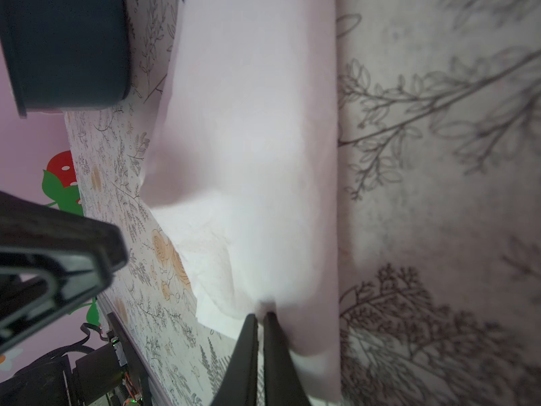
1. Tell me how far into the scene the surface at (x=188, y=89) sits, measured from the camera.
about 10.7 cm
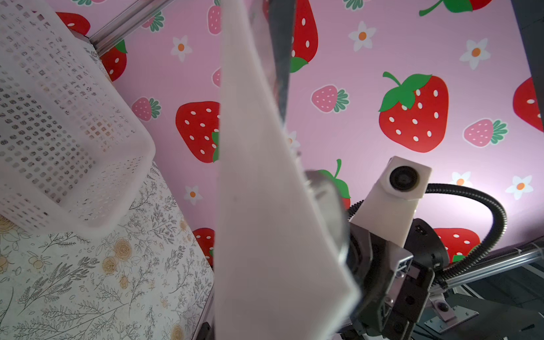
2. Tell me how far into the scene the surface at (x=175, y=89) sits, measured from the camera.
about 62.4 cm
